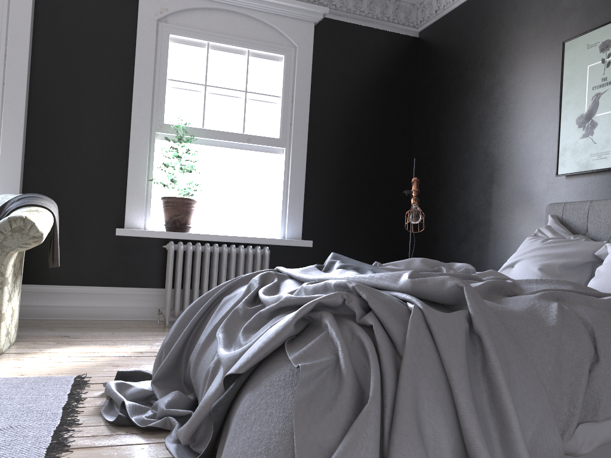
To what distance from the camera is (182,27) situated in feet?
17.7

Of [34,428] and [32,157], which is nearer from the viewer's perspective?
[34,428]

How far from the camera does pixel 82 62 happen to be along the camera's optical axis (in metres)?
5.17

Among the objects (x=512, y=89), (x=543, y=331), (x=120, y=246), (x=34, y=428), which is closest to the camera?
(x=543, y=331)

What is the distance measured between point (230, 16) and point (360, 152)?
205 cm

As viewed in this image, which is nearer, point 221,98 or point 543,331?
point 543,331

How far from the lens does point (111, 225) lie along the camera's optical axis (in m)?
5.27

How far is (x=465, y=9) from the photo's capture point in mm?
5552

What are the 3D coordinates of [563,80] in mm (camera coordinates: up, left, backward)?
(1260, -2040, -4181)

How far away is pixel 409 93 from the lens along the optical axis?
251 inches

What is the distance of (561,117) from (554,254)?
1396 mm

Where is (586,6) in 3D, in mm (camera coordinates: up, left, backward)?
(1800, -2165, -4080)

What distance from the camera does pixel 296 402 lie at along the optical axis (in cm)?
149

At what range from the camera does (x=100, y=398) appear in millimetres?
2738

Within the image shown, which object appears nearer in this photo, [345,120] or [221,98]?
[221,98]

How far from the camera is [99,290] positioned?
522cm

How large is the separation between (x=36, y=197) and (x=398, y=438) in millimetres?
3598

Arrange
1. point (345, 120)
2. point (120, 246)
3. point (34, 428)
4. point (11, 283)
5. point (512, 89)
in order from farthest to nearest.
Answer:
1. point (345, 120)
2. point (120, 246)
3. point (512, 89)
4. point (11, 283)
5. point (34, 428)

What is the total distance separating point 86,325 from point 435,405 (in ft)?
13.6

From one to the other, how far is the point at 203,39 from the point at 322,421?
4.89 m

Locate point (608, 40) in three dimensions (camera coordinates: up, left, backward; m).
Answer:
(1.43, -2.18, -3.81)

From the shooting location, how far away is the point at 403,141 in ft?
20.9

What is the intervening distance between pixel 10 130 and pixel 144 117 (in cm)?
119
